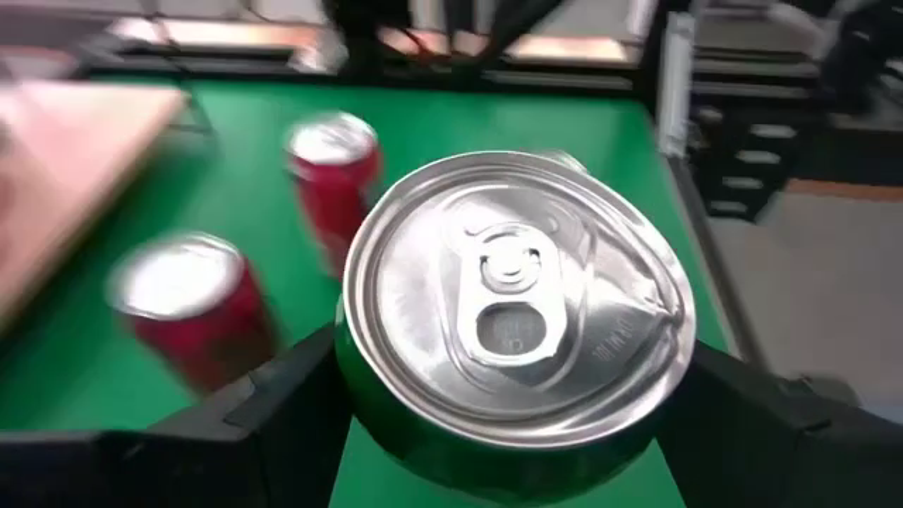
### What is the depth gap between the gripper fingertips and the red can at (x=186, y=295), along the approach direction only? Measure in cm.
10.0 centimeters.

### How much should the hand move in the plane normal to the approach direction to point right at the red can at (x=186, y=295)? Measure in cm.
Shift 13.8 centimeters to the left and 3.5 centimeters down.

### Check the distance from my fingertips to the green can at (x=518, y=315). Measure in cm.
4.1 centimeters from the fingertips.

